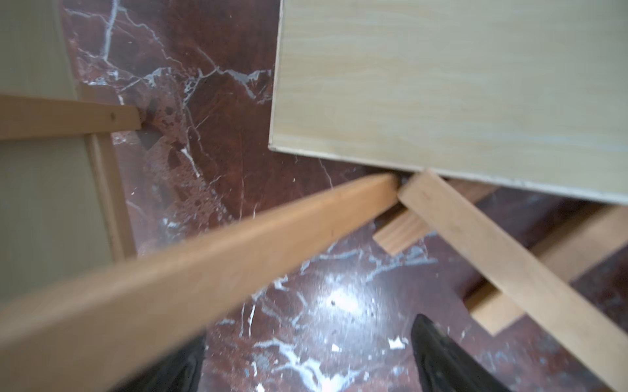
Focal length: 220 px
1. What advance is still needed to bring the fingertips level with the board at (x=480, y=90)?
6.1 cm
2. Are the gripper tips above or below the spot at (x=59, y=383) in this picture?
above
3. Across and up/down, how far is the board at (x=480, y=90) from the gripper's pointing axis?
right 8.7 cm and up 8.3 cm
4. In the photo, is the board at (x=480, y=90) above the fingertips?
yes
